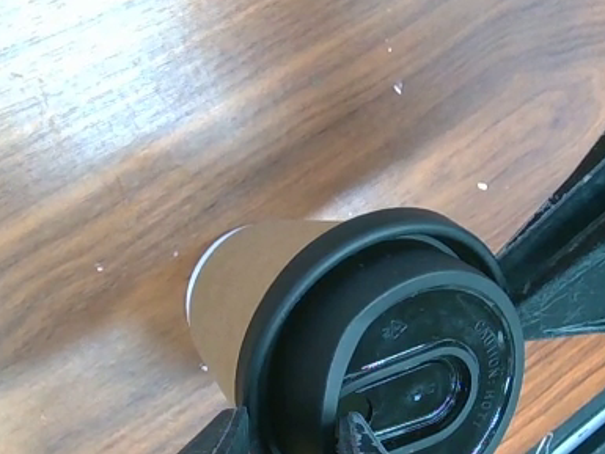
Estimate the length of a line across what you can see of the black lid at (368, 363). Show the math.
Real size: about 7.5 cm
Edge pixels: (237, 396), (519, 327)
Size in the image = sqrt((519 - 237)^2 + (396 - 327)^2) = 290 px
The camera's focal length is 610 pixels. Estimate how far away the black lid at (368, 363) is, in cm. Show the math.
Depth = focal length * real size / size in the image = 610 * 7.5 / 290 = 15.8 cm
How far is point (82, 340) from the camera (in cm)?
21.5
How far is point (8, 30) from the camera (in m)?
0.180
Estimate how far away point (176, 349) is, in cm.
23.3
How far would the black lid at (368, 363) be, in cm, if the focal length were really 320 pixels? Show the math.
Depth = focal length * real size / size in the image = 320 * 7.5 / 290 = 8.3 cm
